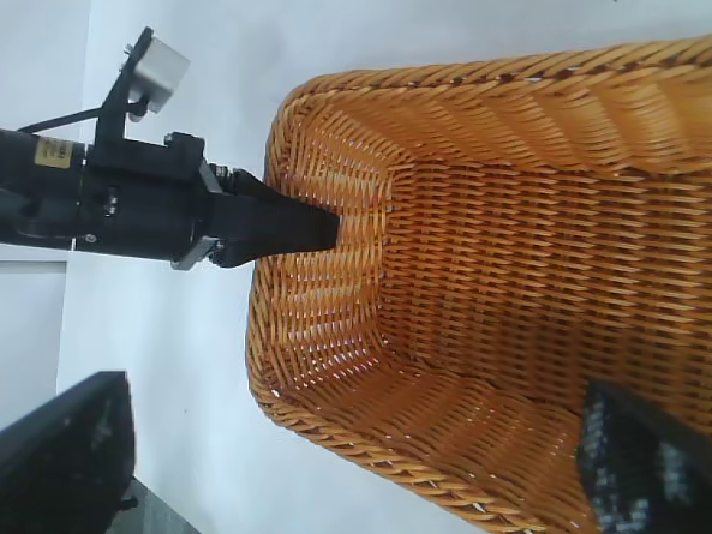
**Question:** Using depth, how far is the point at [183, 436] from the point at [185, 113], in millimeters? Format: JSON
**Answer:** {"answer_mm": 292}

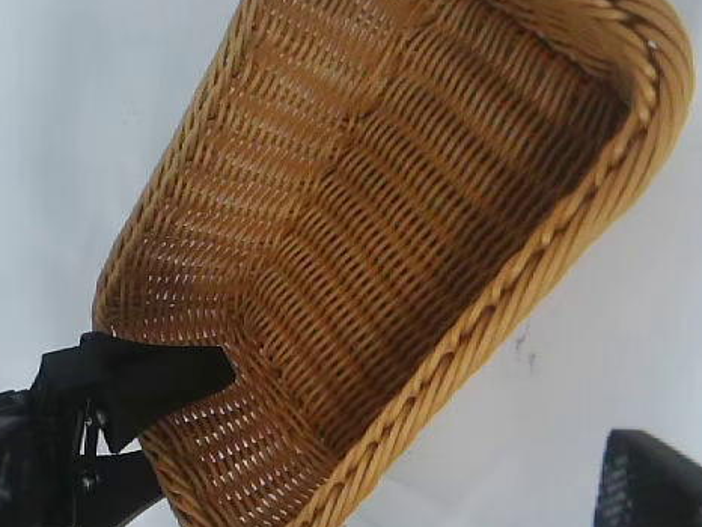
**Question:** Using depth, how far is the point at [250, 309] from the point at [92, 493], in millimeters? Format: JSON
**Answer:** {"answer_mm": 132}

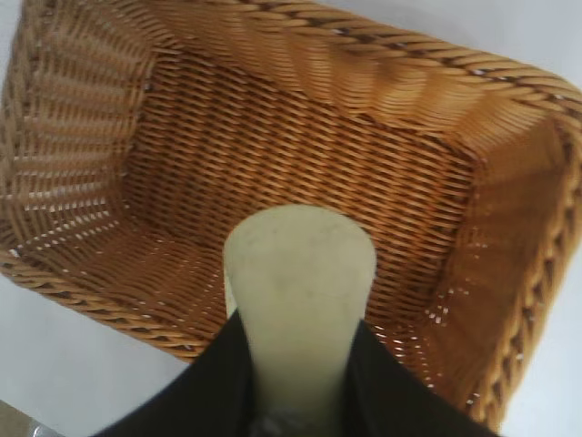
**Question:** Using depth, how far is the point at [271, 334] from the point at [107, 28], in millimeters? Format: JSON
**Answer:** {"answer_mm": 249}

